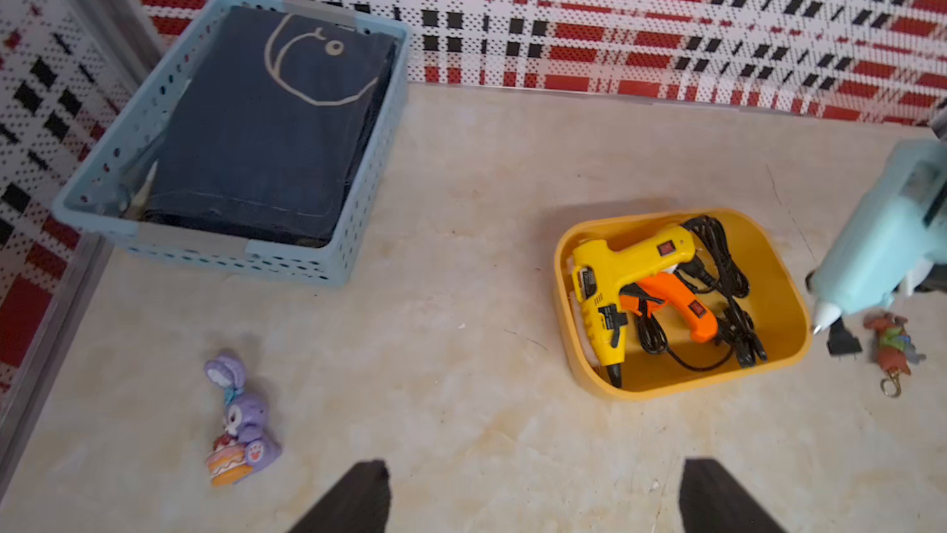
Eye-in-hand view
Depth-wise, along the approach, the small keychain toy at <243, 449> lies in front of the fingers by 15.1 cm.
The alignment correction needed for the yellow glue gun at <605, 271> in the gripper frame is 6.7 cm right and 11.2 cm down.
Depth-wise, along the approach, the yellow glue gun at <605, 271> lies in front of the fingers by 27.2 cm.
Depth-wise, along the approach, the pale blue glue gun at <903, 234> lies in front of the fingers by 12.7 cm.
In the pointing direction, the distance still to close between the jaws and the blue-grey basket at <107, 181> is 27.5 cm.
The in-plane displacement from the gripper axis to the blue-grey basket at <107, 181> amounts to 35.1 cm left and 3.3 cm down.
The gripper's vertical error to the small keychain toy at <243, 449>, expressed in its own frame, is 18.0 cm down.
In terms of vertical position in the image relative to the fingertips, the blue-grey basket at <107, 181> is further up.
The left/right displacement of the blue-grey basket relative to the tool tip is 35.1 cm left.
